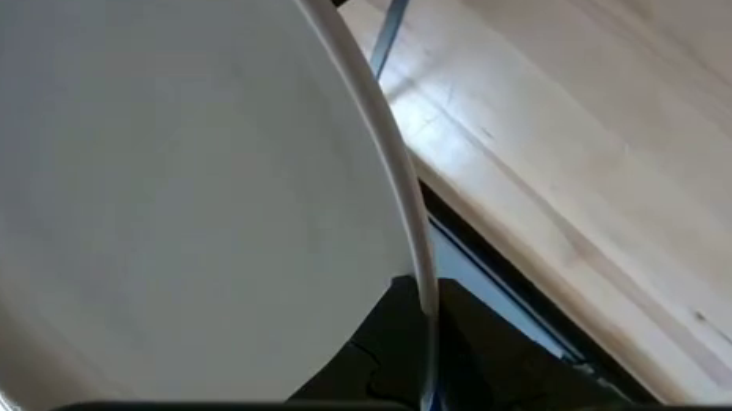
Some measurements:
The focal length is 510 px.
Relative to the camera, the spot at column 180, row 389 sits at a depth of 172 mm.
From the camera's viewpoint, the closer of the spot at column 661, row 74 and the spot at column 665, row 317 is the spot at column 661, row 74.
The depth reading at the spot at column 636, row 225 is 335 mm.
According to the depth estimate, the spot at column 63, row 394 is 180 mm from the camera.
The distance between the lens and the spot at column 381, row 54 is 416 mm.
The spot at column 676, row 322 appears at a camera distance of 360 mm.
